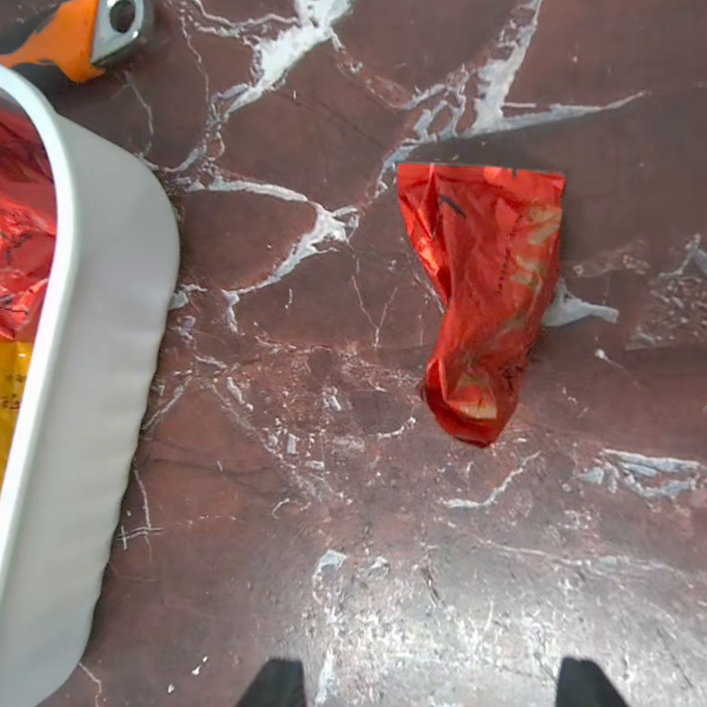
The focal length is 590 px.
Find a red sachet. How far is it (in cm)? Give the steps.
Pixel: (483, 216)
Edge pixels: (467, 442), (482, 167)
Size in the image = √((482 - 467)² + (442 - 167)²) = 275 px
Actual size ≈ 8.1 cm
Depth = focal length · actual size / size in the image = 590 · 8.1 / 275 = 17.4 cm
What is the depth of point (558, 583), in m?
0.197
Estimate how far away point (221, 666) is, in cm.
23.6
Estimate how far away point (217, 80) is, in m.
0.233
